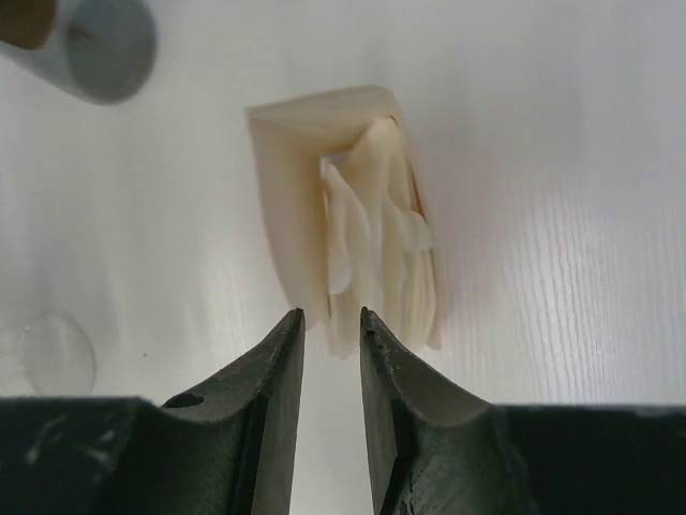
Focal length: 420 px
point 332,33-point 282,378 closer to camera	Point 282,378
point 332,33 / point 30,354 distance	370 mm
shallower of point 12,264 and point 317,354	Point 317,354
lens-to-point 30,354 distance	370 mm
